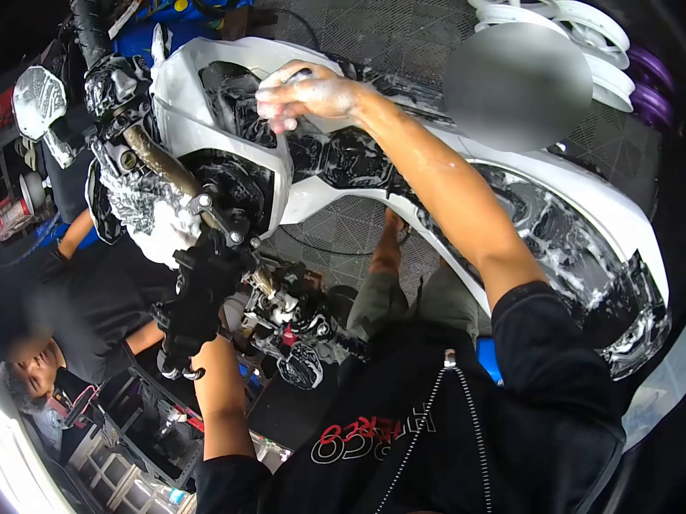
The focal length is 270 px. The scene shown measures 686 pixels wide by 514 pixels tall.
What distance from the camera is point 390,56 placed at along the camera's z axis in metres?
0.929

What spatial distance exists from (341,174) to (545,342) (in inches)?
22.15

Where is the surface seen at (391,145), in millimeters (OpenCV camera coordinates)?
(57, -131, 288)

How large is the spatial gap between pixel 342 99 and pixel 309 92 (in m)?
0.038

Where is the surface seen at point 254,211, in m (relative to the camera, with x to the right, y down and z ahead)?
(-0.119, -0.062, 0.338)

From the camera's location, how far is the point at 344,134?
56.3cm

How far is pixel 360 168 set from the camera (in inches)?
24.55

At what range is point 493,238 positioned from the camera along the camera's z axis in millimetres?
265

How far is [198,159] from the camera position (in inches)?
13.74

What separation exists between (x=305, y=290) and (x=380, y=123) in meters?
0.248

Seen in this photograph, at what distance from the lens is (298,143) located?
560mm

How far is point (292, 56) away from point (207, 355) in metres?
0.599

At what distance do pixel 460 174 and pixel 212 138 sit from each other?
301 mm

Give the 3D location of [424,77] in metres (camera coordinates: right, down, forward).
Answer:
(0.367, -0.795, 0.933)

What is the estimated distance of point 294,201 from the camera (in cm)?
67.1

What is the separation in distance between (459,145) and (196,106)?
1.777ft

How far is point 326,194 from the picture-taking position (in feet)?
2.200

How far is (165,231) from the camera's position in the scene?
0.871 ft
